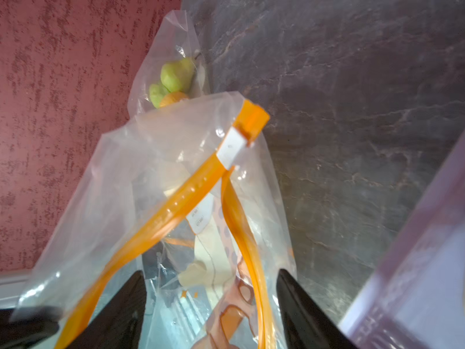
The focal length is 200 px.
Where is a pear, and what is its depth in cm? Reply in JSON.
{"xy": [178, 70], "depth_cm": 42.9}
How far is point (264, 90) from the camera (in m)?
0.286
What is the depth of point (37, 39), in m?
0.486
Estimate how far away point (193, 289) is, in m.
0.366
